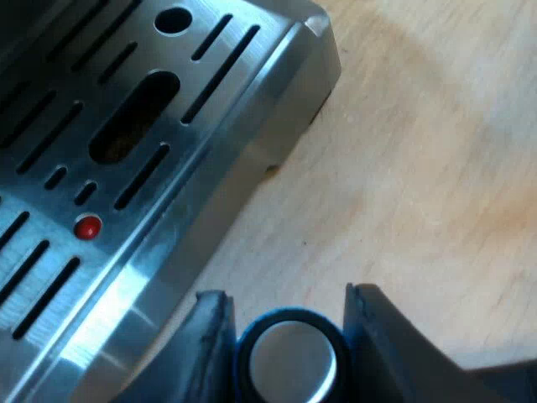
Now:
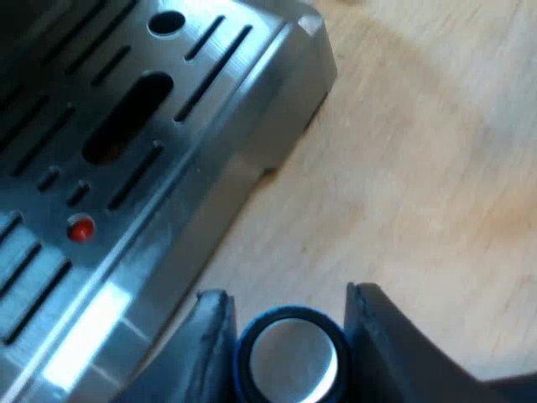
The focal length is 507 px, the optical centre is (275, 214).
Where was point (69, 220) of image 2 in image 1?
[76, 219]
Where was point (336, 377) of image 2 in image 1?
moved
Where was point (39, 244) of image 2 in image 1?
[46, 242]
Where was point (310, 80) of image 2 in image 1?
[313, 77]
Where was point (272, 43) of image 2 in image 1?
[279, 44]
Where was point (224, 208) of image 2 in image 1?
[227, 206]
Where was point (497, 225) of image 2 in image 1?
[493, 223]
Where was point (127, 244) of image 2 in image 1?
[134, 244]
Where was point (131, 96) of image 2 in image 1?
[136, 94]
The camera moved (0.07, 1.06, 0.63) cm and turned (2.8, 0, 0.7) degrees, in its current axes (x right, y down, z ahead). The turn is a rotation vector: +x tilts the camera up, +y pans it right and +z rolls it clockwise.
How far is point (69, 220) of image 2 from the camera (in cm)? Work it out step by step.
Same point in image 1: (76, 219)
Lens distortion: small
Corrected for the turn = (76, 219) rotated by (-2.8, 0, -0.7) degrees = (76, 246)
Disparity in y = 246 - 220 = 26 px
Pixels from centre = 246 - 214 = 32 px
Depth = (focal length × move down - pixels from centre × move ahead) / disparity = (507 × 1.06 - 32 × 0.63) / 26 = (537.42 - 20.16) / 26 = 517.26 / 26 = 19.9 cm
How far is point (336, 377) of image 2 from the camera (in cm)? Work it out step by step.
Same point in image 1: it moved, so can't triangulate
Estimated depth ≈ 10.2 cm
